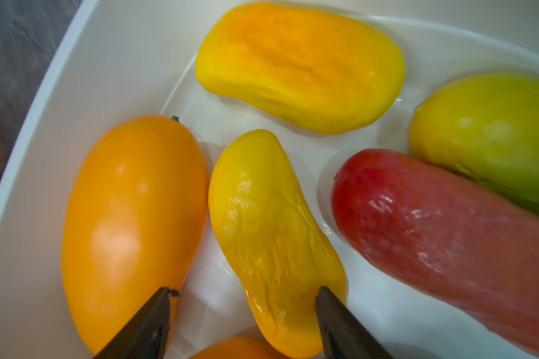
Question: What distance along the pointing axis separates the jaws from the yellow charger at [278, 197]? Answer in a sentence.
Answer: This photo doesn't show any yellow charger.

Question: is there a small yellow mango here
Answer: Yes.

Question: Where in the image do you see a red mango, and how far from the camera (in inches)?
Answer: [433, 240], 3.7 in

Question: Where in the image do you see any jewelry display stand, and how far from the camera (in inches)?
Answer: I can't spot any jewelry display stand.

